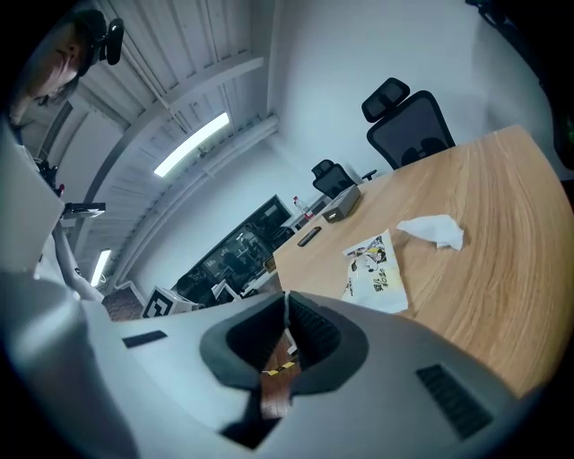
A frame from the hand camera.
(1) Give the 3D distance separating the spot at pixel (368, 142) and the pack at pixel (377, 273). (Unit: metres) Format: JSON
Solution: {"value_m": 1.73}
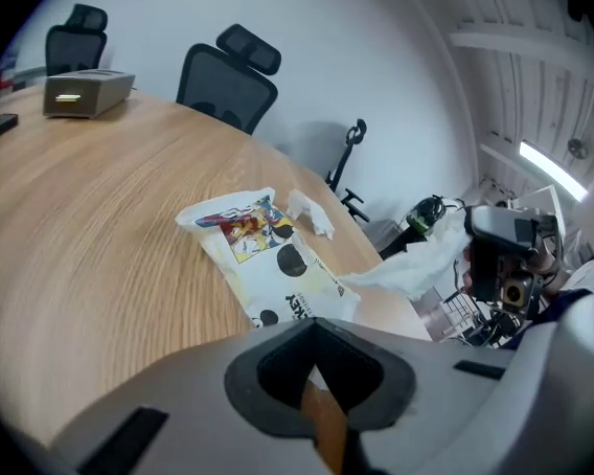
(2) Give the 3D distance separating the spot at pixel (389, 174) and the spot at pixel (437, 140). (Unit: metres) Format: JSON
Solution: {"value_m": 0.87}
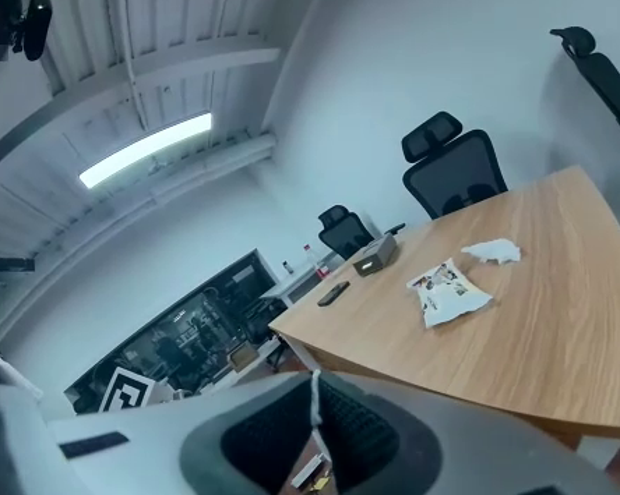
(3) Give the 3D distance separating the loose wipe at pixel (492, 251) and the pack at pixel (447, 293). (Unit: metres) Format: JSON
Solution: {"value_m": 0.15}
